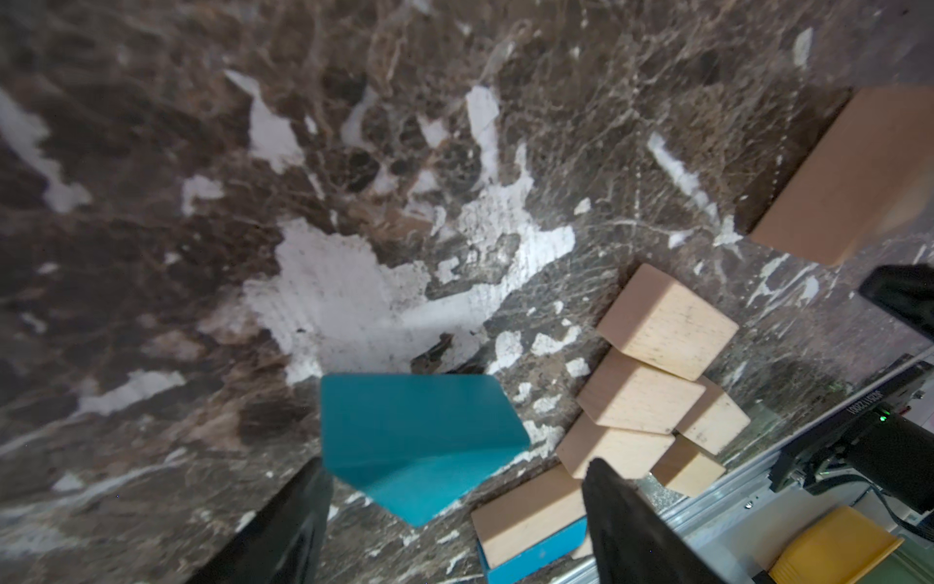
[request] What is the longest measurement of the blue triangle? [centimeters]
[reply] 5.4 centimetres.
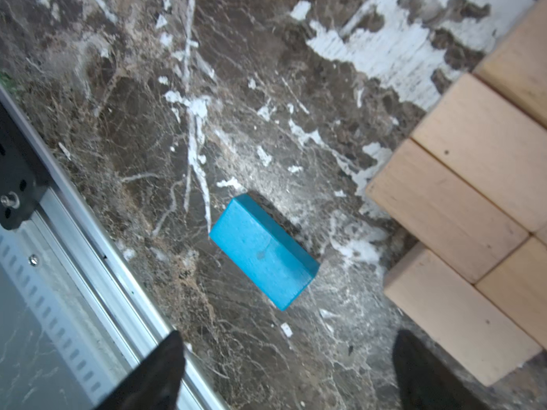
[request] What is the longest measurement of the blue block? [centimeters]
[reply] 6.0 centimetres.
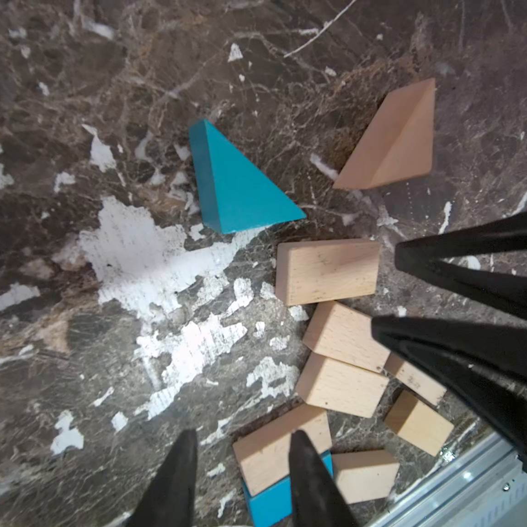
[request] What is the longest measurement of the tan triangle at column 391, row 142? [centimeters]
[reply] 5.2 centimetres.
